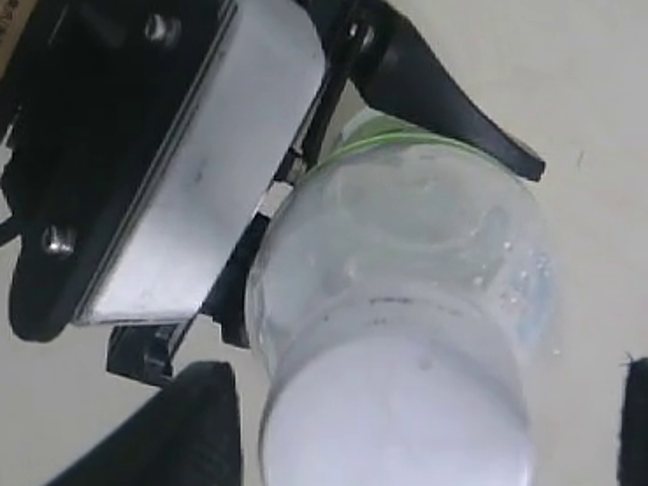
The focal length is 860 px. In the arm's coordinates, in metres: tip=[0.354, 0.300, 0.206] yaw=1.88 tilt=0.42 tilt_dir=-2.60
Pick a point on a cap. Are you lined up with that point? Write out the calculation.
Cap: pixel (396, 471)
Going straight down, the gripper lands at: (435, 428)
Gap right in the picture ≈ -0.005 m
Gap up in the picture ≈ -0.006 m
Picture right, in the arm's axes = (cos(yaw), sin(yaw)) = (cos(1.88), sin(1.88)) = (-0.304, 0.953)
Picture up, in the arm's axes = (-sin(yaw), cos(yaw)) = (-0.953, -0.304)
Move = gap right * picture right + gap up * picture up = -0.005 * (-0.304, 0.953) + (-0.006) * (-0.953, -0.304) = (0.007, -0.003) m
Goal = tip + move = (0.354, 0.300) + (0.007, -0.003) = (0.361, 0.297) m
Distance to move = sqrt(0.007^2 + (-0.003)^2) = 0.008 m
Lined up (within 0.02 m)? 0.008 < 0.02, so yes
